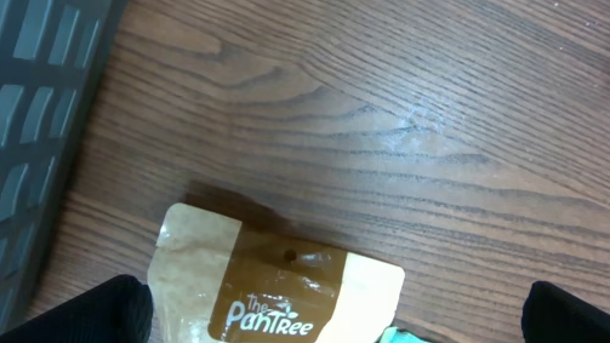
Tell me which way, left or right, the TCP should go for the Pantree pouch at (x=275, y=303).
left
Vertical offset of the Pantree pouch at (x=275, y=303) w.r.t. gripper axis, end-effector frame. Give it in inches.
down: 4.1
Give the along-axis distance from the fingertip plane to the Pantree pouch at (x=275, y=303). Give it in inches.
3.8
